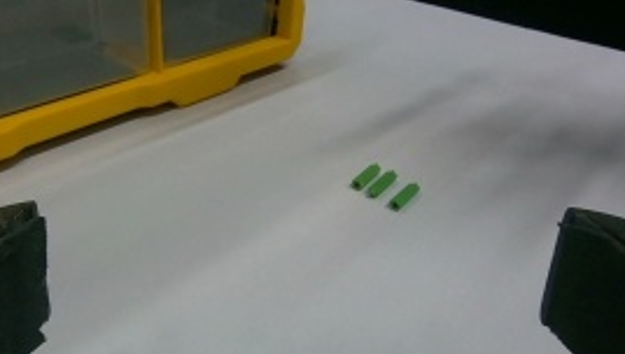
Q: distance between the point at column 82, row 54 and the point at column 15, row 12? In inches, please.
Looks like 1.8 in.
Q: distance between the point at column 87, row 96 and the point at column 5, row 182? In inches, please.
Looks like 2.8 in.
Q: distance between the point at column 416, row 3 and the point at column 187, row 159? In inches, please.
Looks like 17.9 in.
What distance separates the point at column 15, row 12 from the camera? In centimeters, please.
23.7 cm from the camera.
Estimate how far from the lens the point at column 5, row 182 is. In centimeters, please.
It's about 24.3 cm away.
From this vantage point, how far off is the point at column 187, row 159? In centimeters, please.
Somewhere near 28.6 cm.
